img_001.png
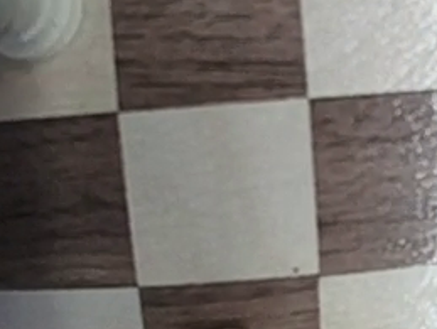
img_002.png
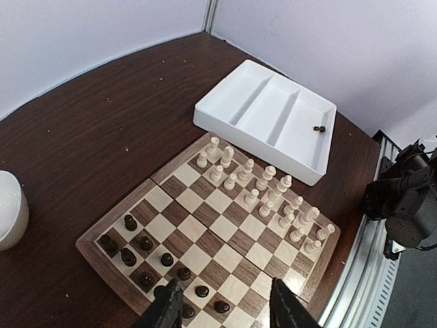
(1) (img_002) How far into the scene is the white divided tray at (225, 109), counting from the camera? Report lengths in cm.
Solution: 48
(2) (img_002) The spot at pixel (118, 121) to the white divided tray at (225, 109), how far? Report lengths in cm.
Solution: 22
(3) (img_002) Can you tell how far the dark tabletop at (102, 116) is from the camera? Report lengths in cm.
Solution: 40
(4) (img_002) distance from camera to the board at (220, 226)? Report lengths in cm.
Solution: 31
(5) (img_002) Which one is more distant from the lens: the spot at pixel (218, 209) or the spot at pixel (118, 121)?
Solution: spot at pixel (118, 121)
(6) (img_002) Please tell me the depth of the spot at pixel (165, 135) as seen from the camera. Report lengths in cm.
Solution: 41
